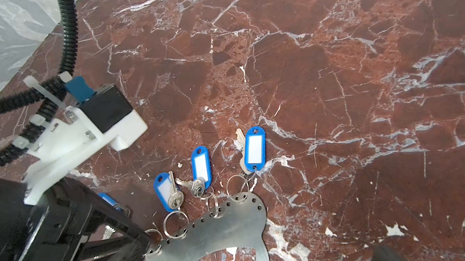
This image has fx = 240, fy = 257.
Putting the blue tag at (255, 136) into the spot the marble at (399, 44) currently occupies means moving it which way in the image, left or right? Right
Which way should the camera pan to push the marble out of the frame as quickly as possible: right or left? Left
Sliding a ruler held flat across the picture from its bottom edge upward, which of the blue tag at (255, 136) or the marble does the ruler reach first? The blue tag
